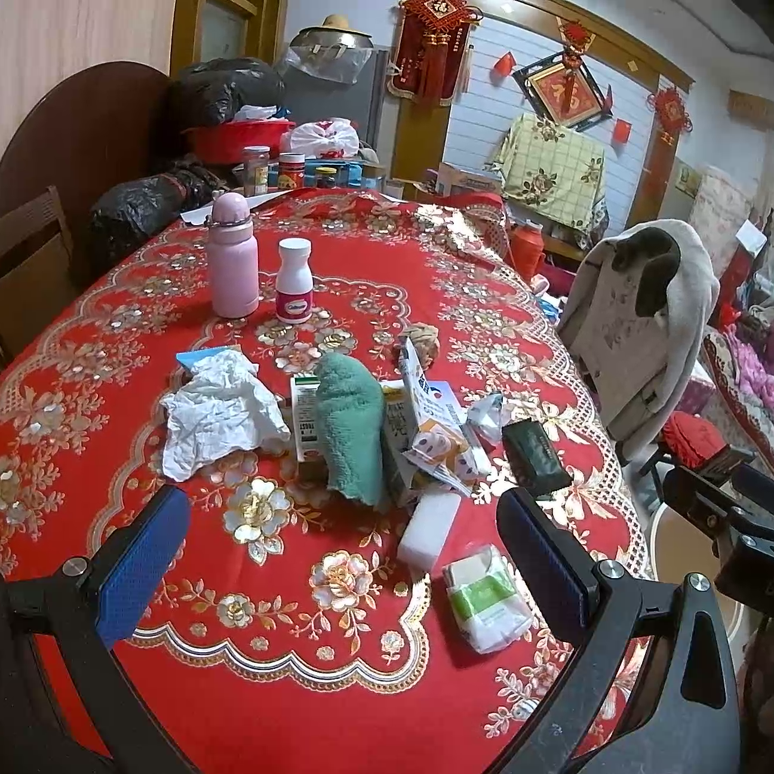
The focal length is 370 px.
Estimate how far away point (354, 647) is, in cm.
21.2
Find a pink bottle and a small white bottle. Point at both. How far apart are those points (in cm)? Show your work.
Pink bottle: at (230, 249), depth: about 42.2 cm
Small white bottle: at (293, 281), depth: about 45.1 cm
Difference in the image plane: about 8.7 cm
Depth difference = 45.1 - 42.2 = 2.9 cm
Total distance = sqrt(difference in the image plane^2 + depth difference^2) = sqrt(8.7^2 + 2.9^2) = 9.2 cm
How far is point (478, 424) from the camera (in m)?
0.329
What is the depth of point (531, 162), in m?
2.101
